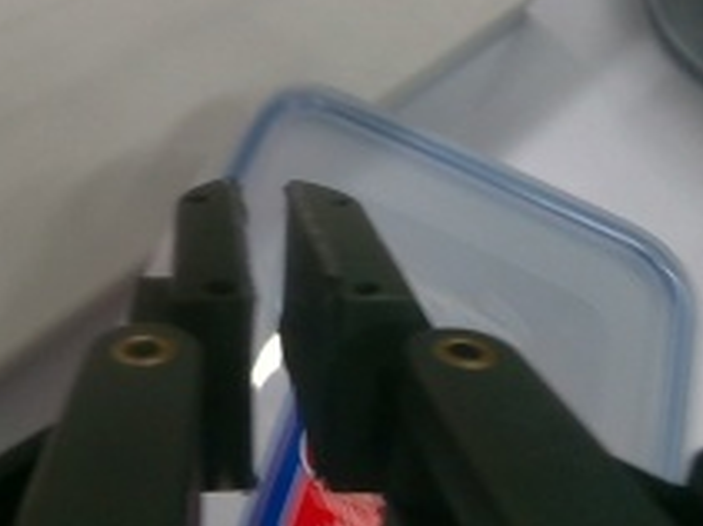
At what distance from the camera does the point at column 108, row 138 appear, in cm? About 22.8 centimeters
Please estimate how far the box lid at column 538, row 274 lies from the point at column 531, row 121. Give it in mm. About 144 millimeters
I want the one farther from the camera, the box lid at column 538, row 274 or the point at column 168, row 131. The point at column 168, row 131
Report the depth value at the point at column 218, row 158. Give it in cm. About 23.9 centimeters
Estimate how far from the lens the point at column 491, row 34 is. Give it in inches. About 12.9 inches
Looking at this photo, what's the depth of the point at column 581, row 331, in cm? About 18.4 centimeters
